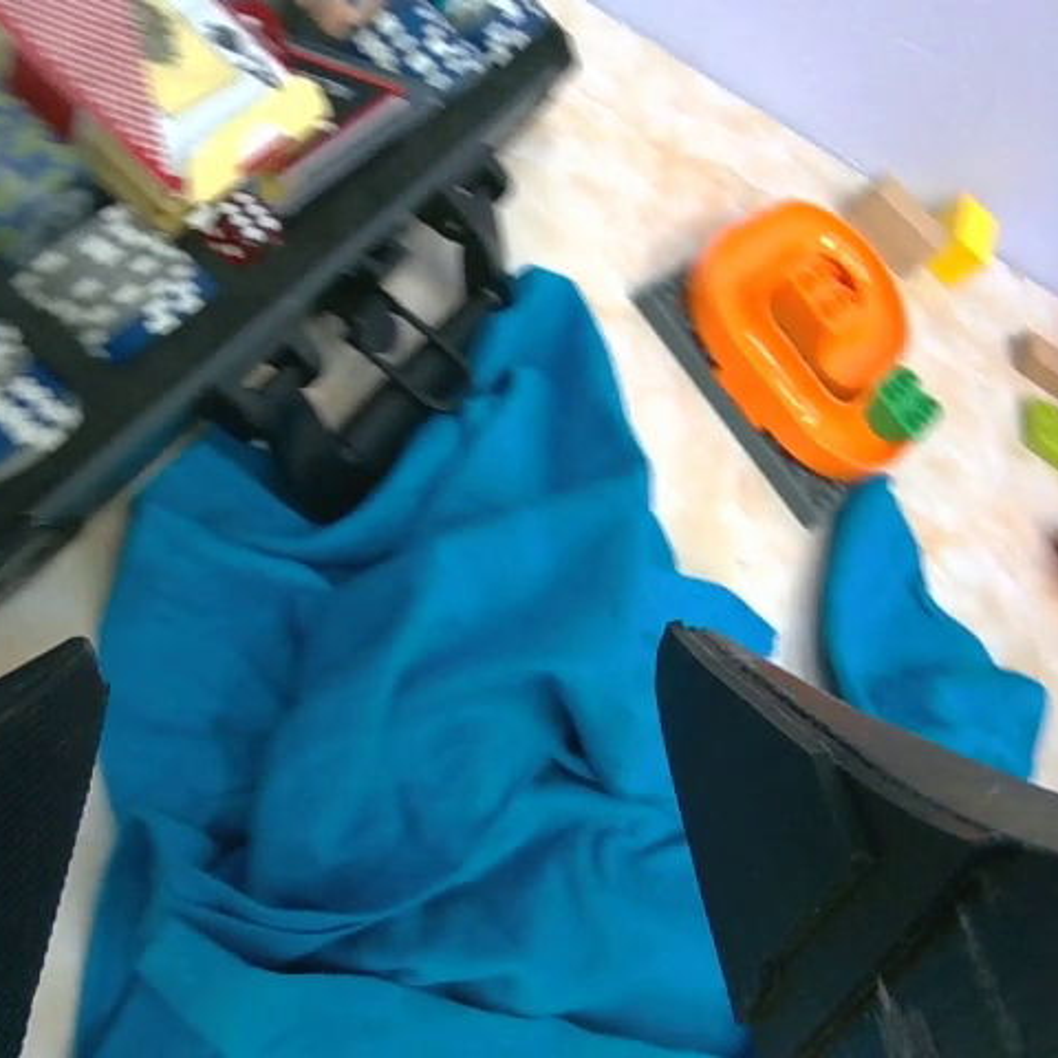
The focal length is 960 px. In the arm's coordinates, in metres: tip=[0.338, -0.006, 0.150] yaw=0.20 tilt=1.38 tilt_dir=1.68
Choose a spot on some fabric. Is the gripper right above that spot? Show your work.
Fabric: pixel (404, 887)
Spot straight below the gripper: (188, 804)
Gap right in the picture ~ 0.051 m
Gap up in the picture ~ -0.021 m
Picture right, in the arm's axes = (cos(yaw), sin(yaw)) = (cos(0.20), sin(0.20)) = (0.980, 0.199)
Picture up, in the arm's axes = (-sin(yaw), cos(yaw)) = (-0.199, 0.980)
Move = gap right * picture right + gap up * picture up = 0.051 * (0.980, 0.199) + (-0.021) * (-0.199, 0.980) = (0.054, -0.010) m
New position = tip + move = (0.338, -0.006) + (0.054, -0.010) = (0.392, -0.016) m
Length of the move = sqrt(0.054**2 + (-0.010)**2) = 0.055 m
Lined up (within 0.02 m)? 0.055 >= 0.02, so no
